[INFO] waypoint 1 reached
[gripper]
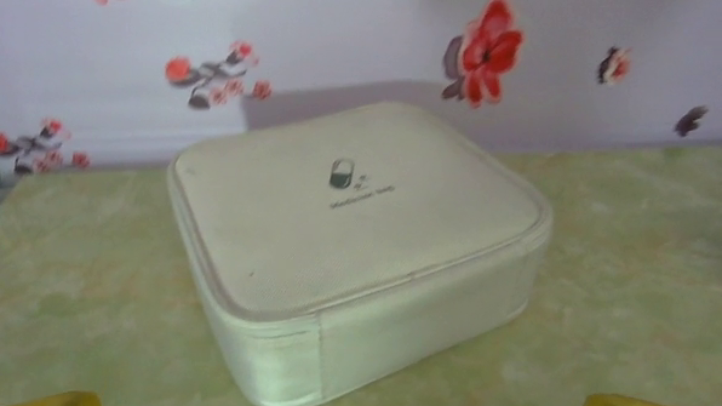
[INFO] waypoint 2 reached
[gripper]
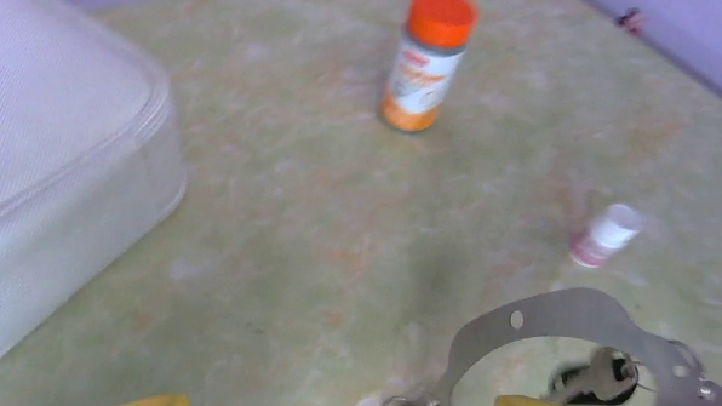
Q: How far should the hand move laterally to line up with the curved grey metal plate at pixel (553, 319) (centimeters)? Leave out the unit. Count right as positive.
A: 7.1
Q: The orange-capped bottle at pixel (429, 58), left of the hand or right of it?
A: right
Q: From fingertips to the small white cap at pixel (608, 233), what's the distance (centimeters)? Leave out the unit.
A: 32.7
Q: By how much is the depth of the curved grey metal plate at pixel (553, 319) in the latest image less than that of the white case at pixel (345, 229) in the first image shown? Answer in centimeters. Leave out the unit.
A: 17.0
